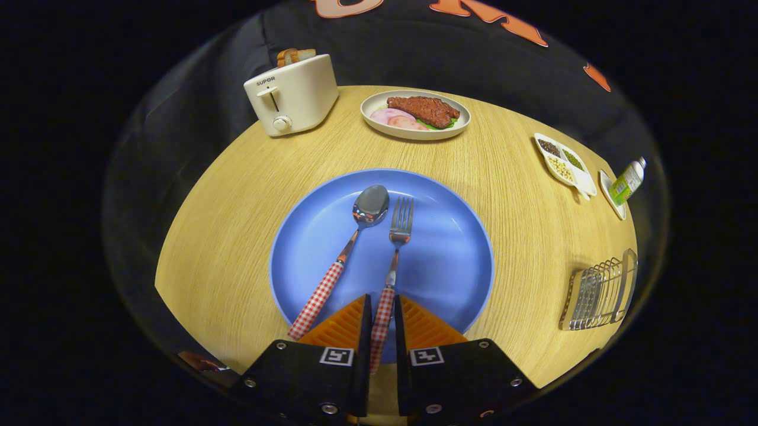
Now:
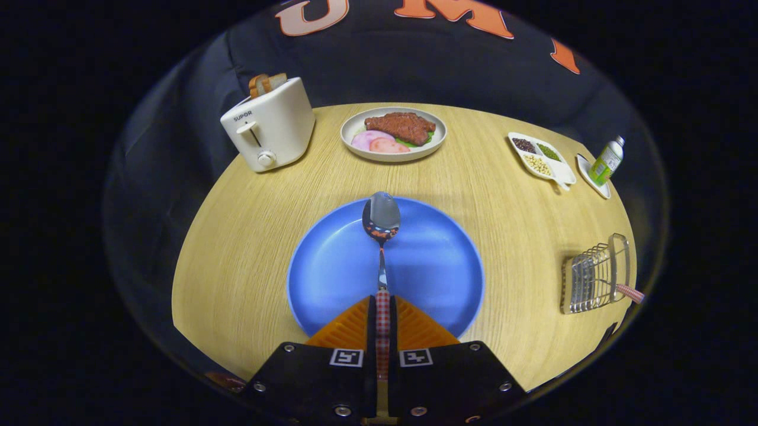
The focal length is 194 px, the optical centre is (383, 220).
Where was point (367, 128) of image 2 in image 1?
[388, 106]
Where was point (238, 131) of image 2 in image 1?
[259, 94]
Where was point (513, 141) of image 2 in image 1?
[538, 141]
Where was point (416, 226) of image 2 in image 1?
[424, 205]
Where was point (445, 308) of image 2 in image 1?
[439, 301]
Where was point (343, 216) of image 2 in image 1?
[348, 185]
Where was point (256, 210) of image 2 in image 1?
[261, 173]
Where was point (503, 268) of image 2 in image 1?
[510, 267]
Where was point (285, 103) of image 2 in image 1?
[310, 74]
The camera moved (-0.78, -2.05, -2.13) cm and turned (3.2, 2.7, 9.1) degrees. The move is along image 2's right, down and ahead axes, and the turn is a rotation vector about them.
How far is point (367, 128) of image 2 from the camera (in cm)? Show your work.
Same point in image 1: (388, 106)
Lens distortion: too large to triangulate
Depth ≈ 34.5 cm
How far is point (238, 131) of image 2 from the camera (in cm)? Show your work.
Same point in image 1: (259, 94)
Lens distortion: too large to triangulate
Depth ≈ 20.9 cm
